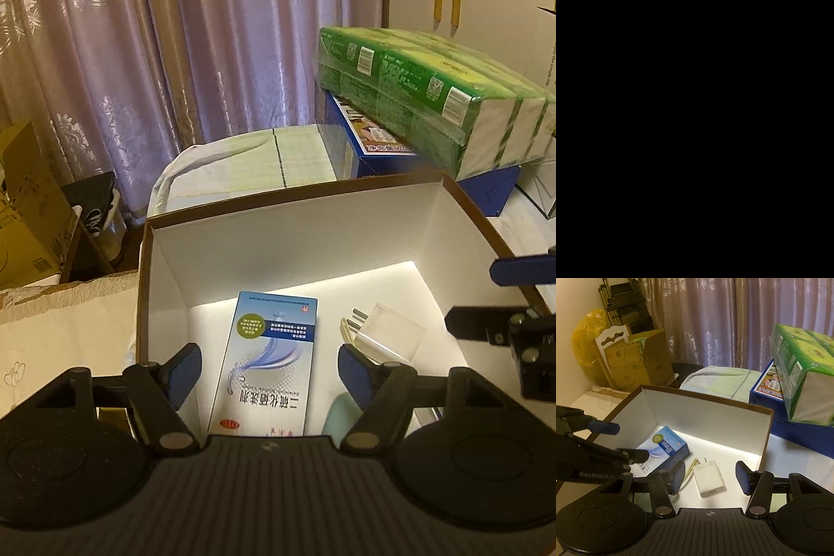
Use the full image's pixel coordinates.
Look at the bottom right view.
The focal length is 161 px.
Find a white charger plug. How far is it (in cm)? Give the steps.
Location: (708, 477)
Opposite edges: (696, 482), (721, 474)
Apparent size = sqrt((721 - 696)**2 + (482 - 474)**2) = 26 px
Physical size ~ 4.3 cm
Distance = focal length * physical size / apparent size = 161 * 4.3 / 26 = 26.6 cm
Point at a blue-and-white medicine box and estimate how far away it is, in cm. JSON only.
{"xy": [662, 446], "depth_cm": 27.5}
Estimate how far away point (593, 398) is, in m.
1.028
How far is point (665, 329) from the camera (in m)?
1.371
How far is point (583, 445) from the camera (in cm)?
11.1
